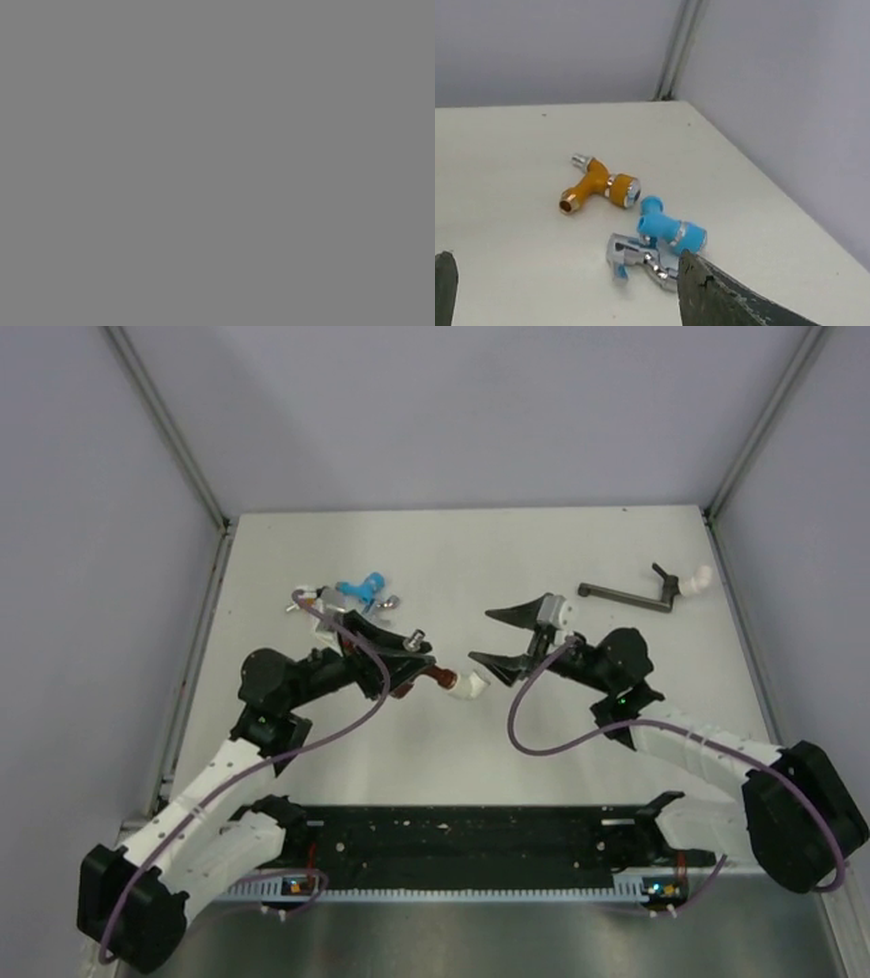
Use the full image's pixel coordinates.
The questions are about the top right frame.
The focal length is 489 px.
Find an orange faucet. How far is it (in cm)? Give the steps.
Pixel: (593, 188)
Endpoints: (577, 185), (635, 202)
Size in pixels = sqrt((635 - 577)^2 + (202 - 185)^2) = 60 px
Real size ≈ 7.4 cm
Depth = focal length * real size / size in pixels = 489 * 7.4 / 60 = 60.3 cm
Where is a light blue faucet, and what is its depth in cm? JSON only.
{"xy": [670, 227], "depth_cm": 52.9}
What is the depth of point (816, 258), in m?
0.599
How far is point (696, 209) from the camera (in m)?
0.630
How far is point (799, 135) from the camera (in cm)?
68.2
